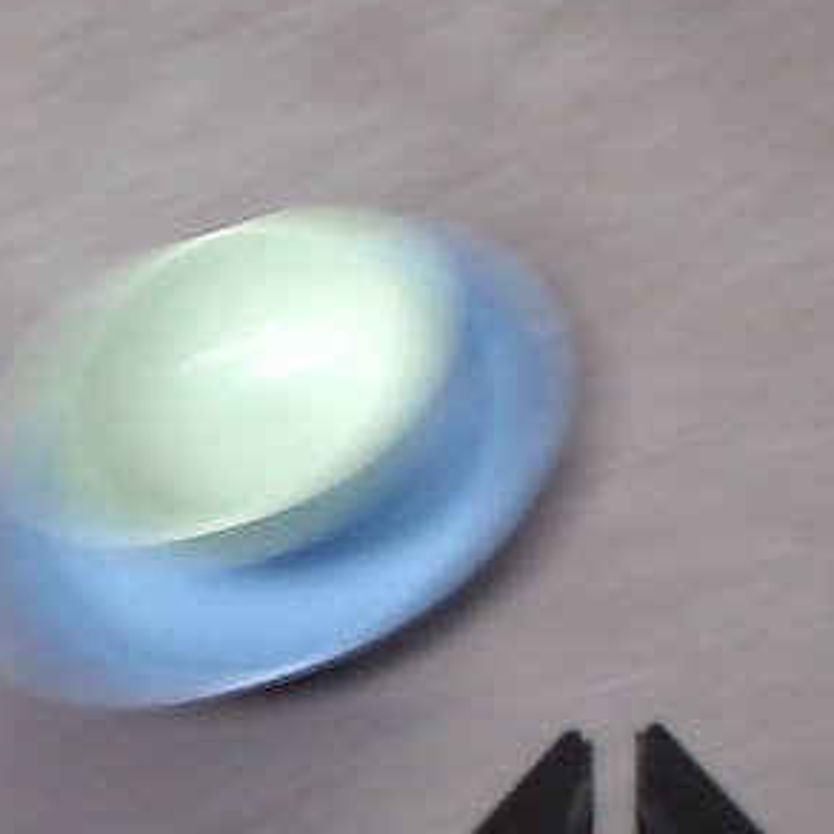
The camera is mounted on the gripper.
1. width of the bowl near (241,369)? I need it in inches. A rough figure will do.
Around 7 in, I'd say.
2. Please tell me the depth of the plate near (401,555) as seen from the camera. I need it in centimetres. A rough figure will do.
44 cm from the camera.
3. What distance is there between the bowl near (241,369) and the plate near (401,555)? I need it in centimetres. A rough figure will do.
~10 cm
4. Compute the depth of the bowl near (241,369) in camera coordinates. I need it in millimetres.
About 485 mm from the camera.
